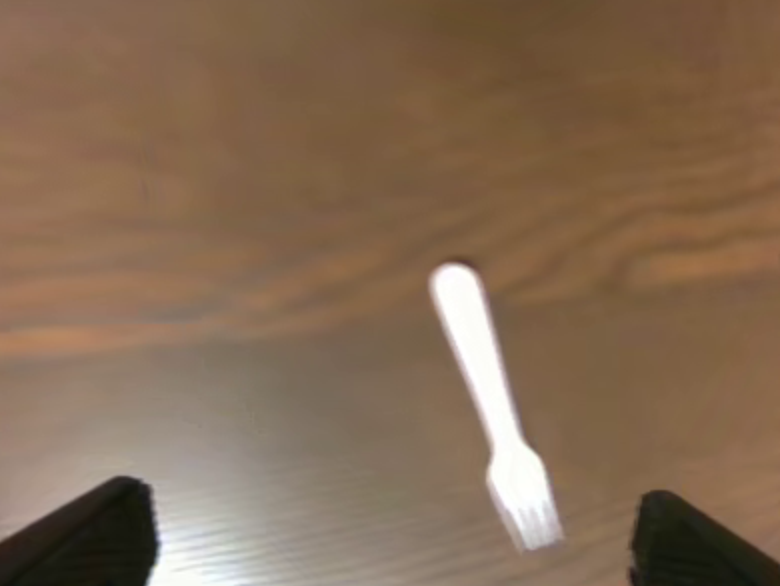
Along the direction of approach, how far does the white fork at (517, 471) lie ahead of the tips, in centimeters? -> 21.7 centimeters
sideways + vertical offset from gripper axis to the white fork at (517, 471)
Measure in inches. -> 2.8 inches right; 6.6 inches down
